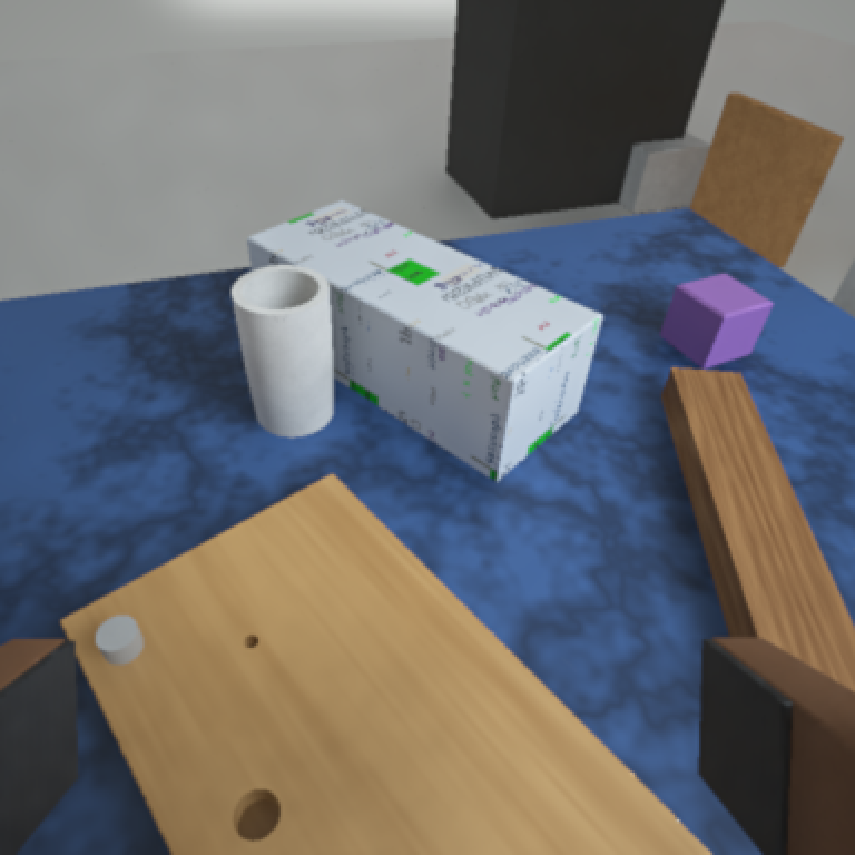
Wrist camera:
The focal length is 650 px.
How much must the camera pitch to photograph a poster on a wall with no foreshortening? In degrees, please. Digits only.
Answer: 42
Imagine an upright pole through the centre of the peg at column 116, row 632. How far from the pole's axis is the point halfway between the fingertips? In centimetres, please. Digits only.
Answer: 8.7
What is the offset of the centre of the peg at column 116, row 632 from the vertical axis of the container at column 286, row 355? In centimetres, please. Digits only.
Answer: 12.2
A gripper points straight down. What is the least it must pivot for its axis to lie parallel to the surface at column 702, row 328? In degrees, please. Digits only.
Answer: 0
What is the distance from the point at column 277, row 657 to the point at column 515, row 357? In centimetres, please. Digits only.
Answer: 12.4
